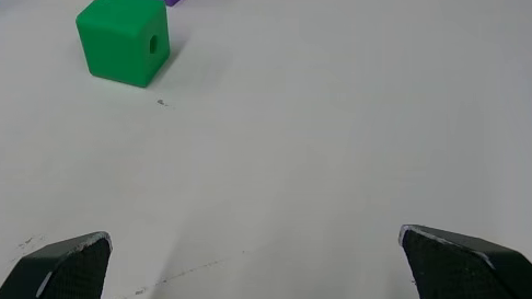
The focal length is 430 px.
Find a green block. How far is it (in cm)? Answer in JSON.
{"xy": [122, 29], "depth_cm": 17.2}
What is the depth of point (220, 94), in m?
0.193
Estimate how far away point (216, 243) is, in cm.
14.5
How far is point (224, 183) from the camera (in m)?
0.160
